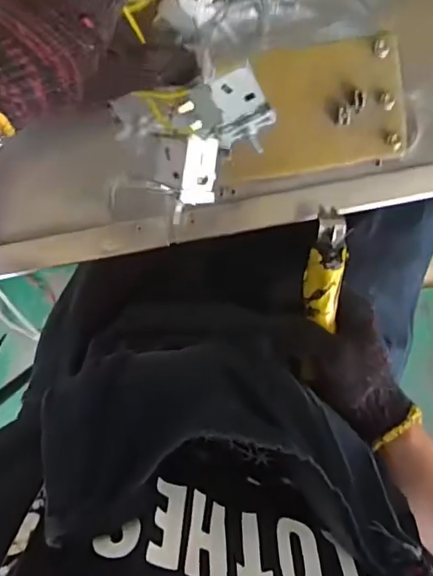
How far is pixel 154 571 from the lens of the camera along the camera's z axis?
0.796 ft

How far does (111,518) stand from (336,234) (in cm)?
24.1

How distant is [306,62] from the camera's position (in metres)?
0.404

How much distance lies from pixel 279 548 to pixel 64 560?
4.09 inches

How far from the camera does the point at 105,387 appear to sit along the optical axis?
1.183 feet

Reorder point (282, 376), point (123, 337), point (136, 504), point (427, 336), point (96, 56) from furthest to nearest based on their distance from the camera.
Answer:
point (427, 336)
point (123, 337)
point (282, 376)
point (96, 56)
point (136, 504)

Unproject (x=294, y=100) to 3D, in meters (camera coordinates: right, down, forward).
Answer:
(0.062, -0.148, 0.414)

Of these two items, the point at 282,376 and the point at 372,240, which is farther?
the point at 372,240

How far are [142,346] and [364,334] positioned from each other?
19.1 centimetres

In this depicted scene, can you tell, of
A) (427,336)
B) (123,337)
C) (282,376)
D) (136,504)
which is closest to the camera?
(136,504)

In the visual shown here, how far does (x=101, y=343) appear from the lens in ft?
1.634

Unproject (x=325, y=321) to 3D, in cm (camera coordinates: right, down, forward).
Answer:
(8.5, 2.5, 42.2)

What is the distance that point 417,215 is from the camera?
1.843 feet

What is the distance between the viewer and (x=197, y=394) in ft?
1.134

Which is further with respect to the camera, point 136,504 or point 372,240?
point 372,240

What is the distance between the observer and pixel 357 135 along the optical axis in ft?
1.390

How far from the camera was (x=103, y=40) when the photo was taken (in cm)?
31.7

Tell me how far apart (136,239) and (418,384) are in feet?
3.234

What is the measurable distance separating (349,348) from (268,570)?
0.642 feet

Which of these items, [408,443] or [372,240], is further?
[372,240]

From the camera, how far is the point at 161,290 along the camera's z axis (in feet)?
1.802

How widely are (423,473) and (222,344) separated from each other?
180mm

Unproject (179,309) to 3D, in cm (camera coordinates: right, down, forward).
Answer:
(-3.6, 1.9, 54.1)
